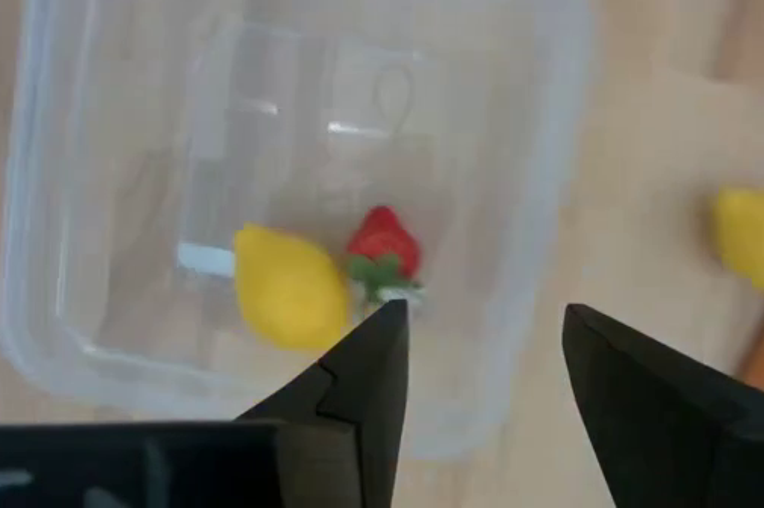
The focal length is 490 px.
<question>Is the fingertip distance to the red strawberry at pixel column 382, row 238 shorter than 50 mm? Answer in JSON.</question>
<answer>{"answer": false}</answer>
